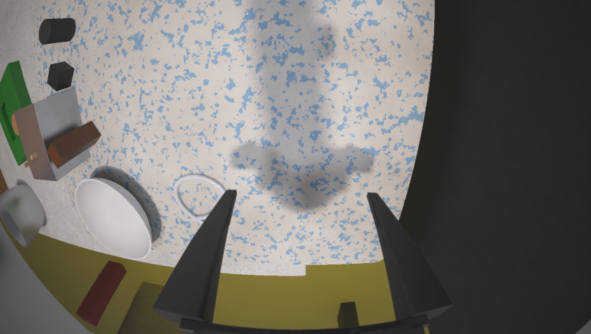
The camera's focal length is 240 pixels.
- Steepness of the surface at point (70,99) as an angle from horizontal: 90 degrees
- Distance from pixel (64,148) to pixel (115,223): 16.6 centimetres
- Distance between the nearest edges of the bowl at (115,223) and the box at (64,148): 3.3 centimetres
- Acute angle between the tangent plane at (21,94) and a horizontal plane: 89 degrees
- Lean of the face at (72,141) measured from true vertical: 0 degrees
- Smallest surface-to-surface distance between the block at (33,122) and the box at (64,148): 0.6 centimetres
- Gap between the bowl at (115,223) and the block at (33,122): 2.0 centimetres
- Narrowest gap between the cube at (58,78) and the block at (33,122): 0.4 centimetres
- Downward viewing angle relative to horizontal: 63 degrees
